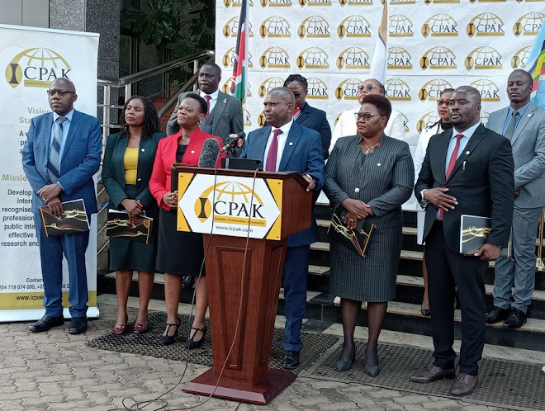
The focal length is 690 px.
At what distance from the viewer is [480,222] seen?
453 cm

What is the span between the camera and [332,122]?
7.87 m

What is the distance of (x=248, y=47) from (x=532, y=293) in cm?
422

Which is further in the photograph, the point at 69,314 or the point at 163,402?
the point at 69,314

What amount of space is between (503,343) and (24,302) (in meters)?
4.18

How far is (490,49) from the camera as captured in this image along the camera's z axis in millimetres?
7255

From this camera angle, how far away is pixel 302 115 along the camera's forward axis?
5906mm

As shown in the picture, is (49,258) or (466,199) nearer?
(466,199)

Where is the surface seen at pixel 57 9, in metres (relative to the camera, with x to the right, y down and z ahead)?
(-2.50, -2.28, 7.94)

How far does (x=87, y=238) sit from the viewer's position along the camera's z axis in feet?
19.7

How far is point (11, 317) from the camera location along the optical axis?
6123mm

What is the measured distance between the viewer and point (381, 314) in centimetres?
496

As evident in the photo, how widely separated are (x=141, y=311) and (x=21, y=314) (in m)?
1.20

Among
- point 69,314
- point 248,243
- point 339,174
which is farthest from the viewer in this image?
point 69,314

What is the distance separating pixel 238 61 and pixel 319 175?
265 cm

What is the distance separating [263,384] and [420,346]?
5.65 ft

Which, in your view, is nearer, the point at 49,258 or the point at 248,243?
the point at 248,243

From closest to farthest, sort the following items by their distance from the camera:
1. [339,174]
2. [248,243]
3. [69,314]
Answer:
[248,243] → [339,174] → [69,314]

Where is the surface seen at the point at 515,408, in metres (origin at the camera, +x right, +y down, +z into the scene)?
(1.54, 1.29, 4.36)

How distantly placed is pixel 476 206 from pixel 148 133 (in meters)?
2.78

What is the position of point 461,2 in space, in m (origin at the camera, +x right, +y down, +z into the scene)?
(2.03, -2.19, 7.36)

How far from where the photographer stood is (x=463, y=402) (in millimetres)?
4474

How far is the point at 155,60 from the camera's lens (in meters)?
12.2
